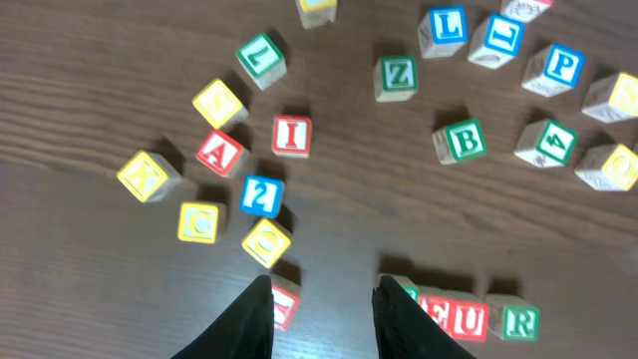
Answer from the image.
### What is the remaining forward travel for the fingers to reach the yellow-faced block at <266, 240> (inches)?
5.6

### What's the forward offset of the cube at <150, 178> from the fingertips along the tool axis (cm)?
16.2

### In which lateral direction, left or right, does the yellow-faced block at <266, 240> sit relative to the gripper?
left

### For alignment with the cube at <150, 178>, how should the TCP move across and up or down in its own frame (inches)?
left by 5.4 and down by 1.6

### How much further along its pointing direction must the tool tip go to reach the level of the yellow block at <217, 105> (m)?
0.191

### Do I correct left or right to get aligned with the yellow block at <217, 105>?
left

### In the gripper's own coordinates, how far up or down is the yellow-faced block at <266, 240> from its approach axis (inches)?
down by 3.4

